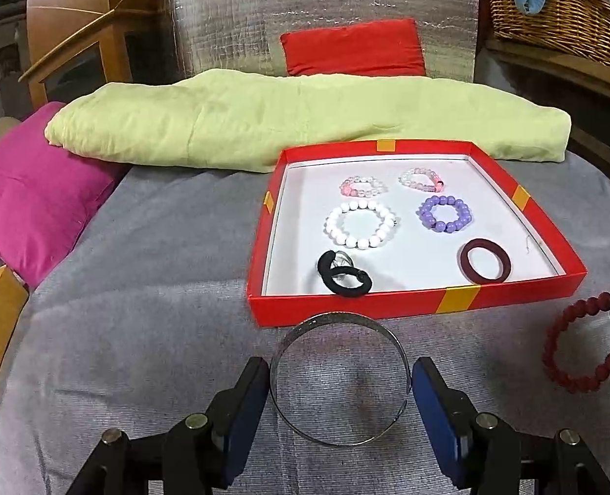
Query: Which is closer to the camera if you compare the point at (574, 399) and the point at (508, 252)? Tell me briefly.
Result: I'd say the point at (574, 399).
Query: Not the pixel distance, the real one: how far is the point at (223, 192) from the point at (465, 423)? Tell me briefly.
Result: Roughly 36.2 centimeters in a straight line.
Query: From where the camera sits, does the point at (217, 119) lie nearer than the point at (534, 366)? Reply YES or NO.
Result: NO
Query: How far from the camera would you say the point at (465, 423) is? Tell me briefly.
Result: Estimated at 6.5 centimeters.
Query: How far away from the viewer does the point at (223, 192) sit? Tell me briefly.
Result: About 37.2 centimeters.
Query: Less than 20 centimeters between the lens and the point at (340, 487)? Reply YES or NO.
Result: YES
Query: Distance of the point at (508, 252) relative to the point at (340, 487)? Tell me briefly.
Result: approx 23.0 centimeters
